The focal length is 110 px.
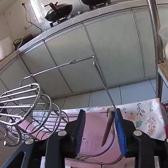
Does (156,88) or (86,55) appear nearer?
(156,88)

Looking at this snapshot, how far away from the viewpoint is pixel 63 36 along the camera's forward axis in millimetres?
883

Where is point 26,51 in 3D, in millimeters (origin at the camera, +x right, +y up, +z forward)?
(-623, 336, 1037)

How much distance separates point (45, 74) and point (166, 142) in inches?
49.01

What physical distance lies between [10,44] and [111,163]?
1564 mm

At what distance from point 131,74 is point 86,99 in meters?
0.545

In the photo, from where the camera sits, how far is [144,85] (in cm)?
100.4

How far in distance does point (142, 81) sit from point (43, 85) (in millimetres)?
1132

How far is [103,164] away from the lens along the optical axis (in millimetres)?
191

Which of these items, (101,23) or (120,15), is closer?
(120,15)

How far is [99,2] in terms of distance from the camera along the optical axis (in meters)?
0.844

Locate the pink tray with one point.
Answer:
(91, 137)

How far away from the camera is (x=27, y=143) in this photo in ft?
0.231

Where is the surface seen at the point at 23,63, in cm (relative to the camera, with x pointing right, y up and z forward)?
(-69.3, 23.1, 112.7)

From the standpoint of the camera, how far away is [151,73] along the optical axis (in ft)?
3.107

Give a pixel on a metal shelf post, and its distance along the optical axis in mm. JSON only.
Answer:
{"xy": [155, 23], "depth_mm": 305}

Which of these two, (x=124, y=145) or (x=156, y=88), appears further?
(x=156, y=88)

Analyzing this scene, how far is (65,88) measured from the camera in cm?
126.3

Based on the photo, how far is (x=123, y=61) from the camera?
3.059 feet

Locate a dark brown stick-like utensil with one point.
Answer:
(108, 128)
